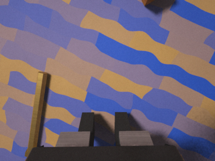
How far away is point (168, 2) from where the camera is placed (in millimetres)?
134

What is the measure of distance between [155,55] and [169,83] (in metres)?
0.028

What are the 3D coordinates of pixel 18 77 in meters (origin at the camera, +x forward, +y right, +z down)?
(0.150, -0.083, -0.003)

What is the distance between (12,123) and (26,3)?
112 millimetres

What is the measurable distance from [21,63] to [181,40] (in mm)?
144

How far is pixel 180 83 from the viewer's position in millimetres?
142

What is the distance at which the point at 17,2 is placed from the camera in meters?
0.141

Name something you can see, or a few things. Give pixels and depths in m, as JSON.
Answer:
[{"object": "hex key", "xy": [37, 111], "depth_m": 0.146}]

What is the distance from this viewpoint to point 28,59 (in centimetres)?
14.8

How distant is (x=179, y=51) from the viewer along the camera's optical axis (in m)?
0.139

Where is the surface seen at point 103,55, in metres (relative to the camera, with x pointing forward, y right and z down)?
(0.143, -0.003, -0.022)

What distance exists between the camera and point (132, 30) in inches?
5.47

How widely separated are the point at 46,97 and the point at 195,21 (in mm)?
146

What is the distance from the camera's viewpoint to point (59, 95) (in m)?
0.150

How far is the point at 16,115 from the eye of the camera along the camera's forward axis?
0.155 metres
